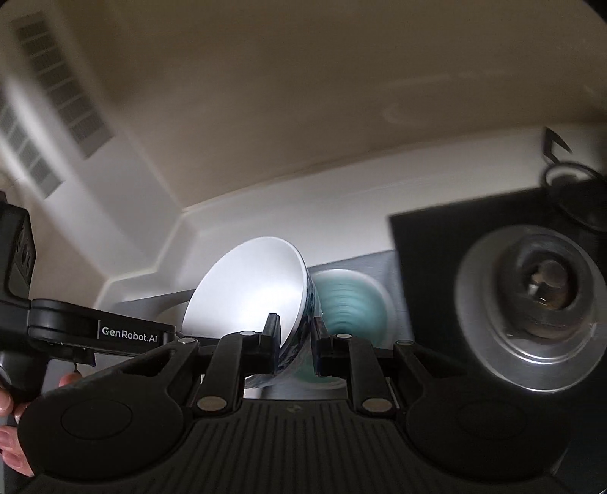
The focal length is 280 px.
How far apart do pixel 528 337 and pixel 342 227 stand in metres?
0.285

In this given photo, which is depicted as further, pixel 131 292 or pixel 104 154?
pixel 131 292

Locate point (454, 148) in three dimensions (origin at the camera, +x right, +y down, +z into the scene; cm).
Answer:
(24.1, -16.2, 36.4)

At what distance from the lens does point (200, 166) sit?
44.7 centimetres

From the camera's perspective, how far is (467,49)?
25.7 cm

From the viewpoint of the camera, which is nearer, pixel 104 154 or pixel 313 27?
pixel 313 27

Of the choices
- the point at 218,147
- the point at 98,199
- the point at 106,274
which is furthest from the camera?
the point at 106,274

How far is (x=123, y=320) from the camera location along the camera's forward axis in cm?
12.3

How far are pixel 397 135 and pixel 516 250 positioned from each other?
244 mm

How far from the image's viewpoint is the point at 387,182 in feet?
1.390

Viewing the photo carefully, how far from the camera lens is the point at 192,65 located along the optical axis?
12.44 inches

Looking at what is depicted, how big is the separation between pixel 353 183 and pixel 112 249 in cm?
41.4

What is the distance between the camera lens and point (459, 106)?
0.325 meters

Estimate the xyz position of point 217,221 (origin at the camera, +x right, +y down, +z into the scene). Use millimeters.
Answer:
(-150, -62, 517)

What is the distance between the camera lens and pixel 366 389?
63 mm

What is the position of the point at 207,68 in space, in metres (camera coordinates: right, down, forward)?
(-0.126, -0.259, 0.322)

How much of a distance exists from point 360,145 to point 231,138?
198 millimetres

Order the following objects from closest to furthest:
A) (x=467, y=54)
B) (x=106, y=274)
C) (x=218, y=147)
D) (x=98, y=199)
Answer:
1. (x=467, y=54)
2. (x=98, y=199)
3. (x=218, y=147)
4. (x=106, y=274)

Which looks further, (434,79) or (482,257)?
(434,79)

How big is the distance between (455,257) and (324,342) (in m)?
0.261

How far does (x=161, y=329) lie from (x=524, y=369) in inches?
11.40

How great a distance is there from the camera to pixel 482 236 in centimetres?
29.5

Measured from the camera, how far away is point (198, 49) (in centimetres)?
29.8
